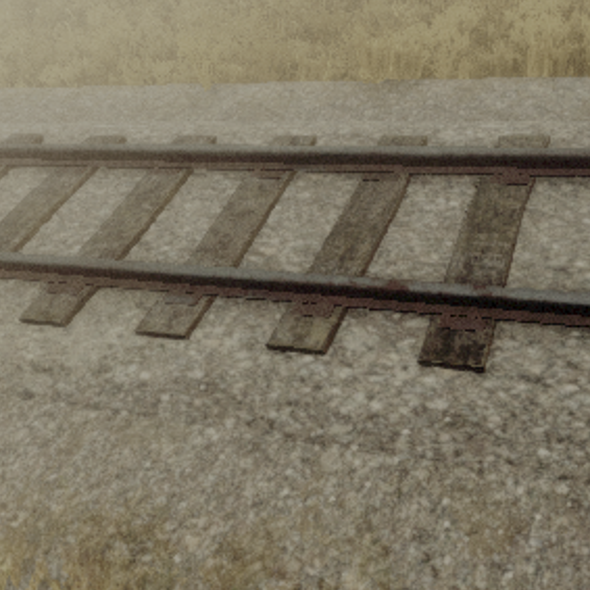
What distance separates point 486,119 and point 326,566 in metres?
4.39

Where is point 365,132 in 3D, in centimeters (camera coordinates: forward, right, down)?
(634, 71, -148)

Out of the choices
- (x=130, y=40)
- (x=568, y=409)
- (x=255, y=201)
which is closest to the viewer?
(x=568, y=409)

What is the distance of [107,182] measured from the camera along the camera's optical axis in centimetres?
700

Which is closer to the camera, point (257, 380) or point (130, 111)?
point (257, 380)

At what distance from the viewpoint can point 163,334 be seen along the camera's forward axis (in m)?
5.04

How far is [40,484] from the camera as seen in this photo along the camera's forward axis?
15.3 ft

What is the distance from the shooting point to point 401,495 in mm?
3674

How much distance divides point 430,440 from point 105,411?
2348 millimetres

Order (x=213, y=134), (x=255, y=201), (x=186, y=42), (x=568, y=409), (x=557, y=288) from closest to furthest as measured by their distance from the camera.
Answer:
(x=568, y=409) → (x=557, y=288) → (x=255, y=201) → (x=213, y=134) → (x=186, y=42)

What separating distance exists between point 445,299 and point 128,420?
2298mm

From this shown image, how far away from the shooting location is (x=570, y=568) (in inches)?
120

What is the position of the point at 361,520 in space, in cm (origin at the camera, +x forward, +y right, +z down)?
(365, 39, 127)

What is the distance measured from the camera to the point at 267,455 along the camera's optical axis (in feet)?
13.8

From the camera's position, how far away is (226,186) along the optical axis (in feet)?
20.8

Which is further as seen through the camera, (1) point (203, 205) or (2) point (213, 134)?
(2) point (213, 134)

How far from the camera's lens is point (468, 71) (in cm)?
706

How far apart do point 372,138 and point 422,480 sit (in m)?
3.54

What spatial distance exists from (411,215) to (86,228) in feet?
9.69

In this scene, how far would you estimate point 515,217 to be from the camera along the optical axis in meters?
4.75

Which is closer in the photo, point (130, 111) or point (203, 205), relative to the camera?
point (203, 205)

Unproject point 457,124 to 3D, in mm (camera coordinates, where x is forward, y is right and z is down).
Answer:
(6093, 1523, -1550)

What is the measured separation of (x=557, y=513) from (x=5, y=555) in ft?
11.1
